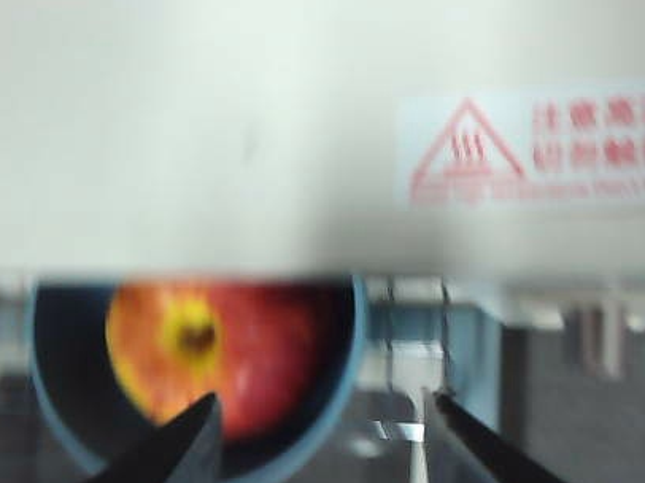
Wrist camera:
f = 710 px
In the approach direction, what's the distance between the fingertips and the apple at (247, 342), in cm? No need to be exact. 7 cm.
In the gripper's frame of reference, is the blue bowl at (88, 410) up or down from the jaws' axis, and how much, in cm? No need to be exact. Down: 5 cm.
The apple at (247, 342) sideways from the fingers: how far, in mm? Left: 24 mm.
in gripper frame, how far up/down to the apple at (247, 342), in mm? Down: 22 mm.
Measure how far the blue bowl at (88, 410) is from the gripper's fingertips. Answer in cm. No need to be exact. 13 cm.
